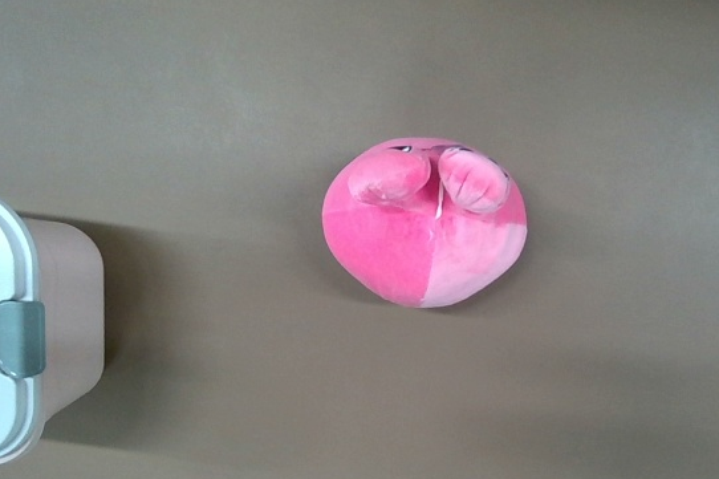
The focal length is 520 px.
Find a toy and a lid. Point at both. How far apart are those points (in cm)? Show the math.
Toy: pixel (425, 216), depth ≈ 39.2 cm
Lid: pixel (12, 345), depth ≈ 40.7 cm
Difference across the image ≈ 34.5 cm
Depth difference = 40.7 - 39.2 = 1.5 cm
Distance = √(difference across the image² + depth difference²) = √(34.5² + 1.5²) = 34.5 cm
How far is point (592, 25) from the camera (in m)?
0.498
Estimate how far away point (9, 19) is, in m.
0.526
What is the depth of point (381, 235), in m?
0.415
